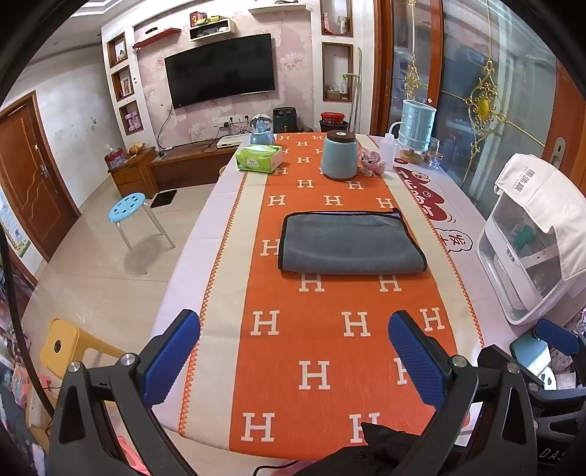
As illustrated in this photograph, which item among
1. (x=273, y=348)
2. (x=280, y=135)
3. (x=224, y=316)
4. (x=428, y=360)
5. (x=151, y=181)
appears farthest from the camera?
(x=151, y=181)

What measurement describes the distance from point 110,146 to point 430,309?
3.471 meters

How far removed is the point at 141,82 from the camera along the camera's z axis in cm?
152.3

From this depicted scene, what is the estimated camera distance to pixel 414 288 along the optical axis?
38.8 cm

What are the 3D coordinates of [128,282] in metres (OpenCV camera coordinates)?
(-1.237, 0.256, 1.361)

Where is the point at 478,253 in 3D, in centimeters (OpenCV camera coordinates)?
(47.0, 1.3, 42.4)

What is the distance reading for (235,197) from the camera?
62.4cm

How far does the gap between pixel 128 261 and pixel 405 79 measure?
95.04 inches

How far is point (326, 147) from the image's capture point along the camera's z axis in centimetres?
62.1

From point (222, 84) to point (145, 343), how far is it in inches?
89.82

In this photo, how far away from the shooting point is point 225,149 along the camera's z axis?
6.315 ft

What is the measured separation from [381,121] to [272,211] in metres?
1.474

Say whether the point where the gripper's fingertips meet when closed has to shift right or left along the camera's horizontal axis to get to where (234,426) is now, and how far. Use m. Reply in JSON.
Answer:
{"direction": "left", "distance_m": 0.082}

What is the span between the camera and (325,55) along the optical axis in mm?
1537

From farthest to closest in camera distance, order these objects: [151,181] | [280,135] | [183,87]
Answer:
1. [151,181]
2. [183,87]
3. [280,135]

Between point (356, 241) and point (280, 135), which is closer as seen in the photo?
point (356, 241)

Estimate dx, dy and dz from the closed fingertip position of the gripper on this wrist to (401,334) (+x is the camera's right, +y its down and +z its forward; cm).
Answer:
(5.3, 0.7, -3.7)

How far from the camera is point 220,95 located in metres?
1.787

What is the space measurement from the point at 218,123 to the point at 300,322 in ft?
7.749

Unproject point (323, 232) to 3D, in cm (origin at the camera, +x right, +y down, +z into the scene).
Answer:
(6.9, -3.5, 48.8)

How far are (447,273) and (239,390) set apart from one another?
0.460 m

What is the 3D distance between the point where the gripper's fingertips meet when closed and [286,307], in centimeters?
25.8

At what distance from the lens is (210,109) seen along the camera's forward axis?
1.936m

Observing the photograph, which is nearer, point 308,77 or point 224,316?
point 224,316

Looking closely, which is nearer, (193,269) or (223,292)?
(223,292)

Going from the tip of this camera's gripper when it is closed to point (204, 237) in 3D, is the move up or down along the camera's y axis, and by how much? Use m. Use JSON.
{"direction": "up", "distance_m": 0.061}

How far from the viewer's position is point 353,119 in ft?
6.128
